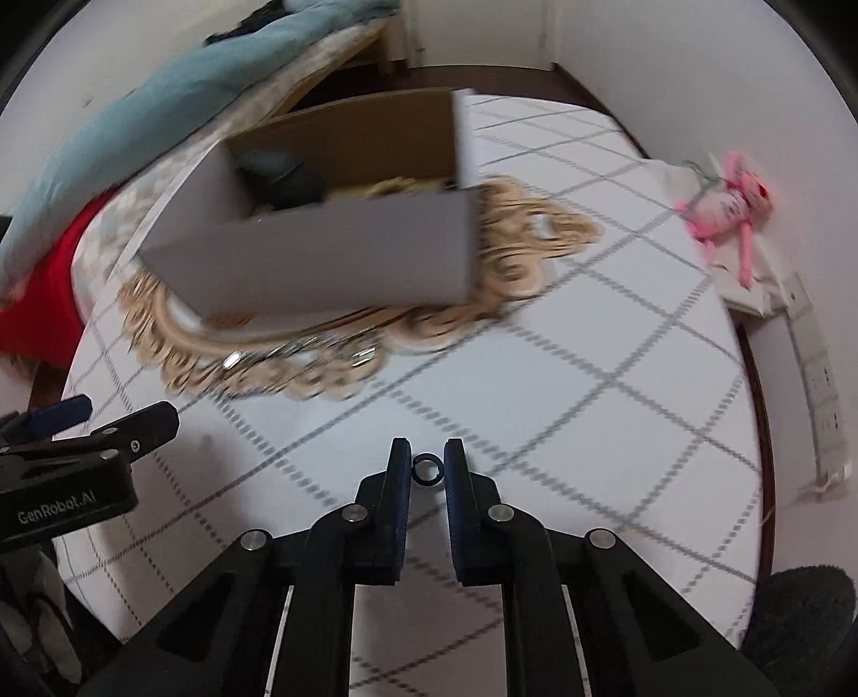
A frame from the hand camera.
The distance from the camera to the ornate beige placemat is one hundred eighty-four millimetres.
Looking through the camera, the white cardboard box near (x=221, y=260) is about one hundred thirty millimetres away.
